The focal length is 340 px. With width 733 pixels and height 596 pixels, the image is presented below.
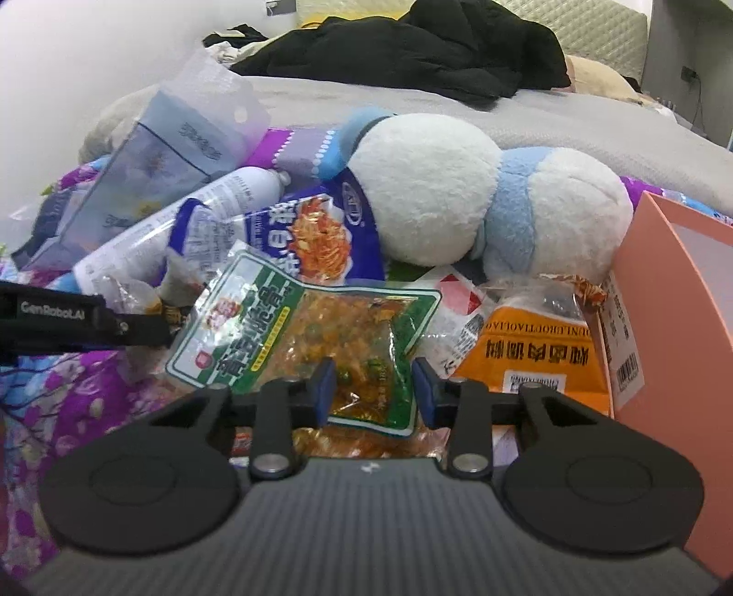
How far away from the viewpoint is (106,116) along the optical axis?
467 millimetres

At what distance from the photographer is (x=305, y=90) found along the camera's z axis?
0.452 metres

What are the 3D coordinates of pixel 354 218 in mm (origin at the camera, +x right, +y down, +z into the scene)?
(-12, -48, 246)

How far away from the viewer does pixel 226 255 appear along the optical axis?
0.232 metres

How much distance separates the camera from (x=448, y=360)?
20.0 cm

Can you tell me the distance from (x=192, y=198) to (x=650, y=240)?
33.5 cm

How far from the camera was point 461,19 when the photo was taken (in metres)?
0.522

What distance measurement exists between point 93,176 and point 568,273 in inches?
24.47

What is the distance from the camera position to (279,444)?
0.062m

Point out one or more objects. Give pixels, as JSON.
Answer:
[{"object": "green packet", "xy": [311, 334]}]

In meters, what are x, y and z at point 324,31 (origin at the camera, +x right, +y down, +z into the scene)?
(-0.085, -0.450, 0.480)

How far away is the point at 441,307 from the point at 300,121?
0.963 ft

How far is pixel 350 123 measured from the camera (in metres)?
0.295

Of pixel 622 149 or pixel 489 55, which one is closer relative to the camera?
pixel 622 149

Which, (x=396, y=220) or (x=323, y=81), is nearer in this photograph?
(x=396, y=220)

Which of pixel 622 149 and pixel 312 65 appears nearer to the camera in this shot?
pixel 622 149

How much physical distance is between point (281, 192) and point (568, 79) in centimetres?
65.5

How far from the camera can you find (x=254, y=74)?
521 mm
